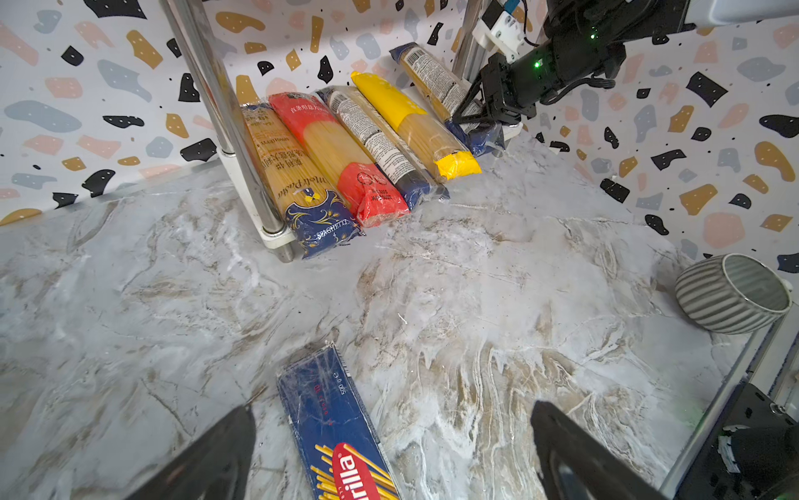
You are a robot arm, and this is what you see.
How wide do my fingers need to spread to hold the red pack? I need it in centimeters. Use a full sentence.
To grasp the red pack, the gripper must open about 6.3 cm.
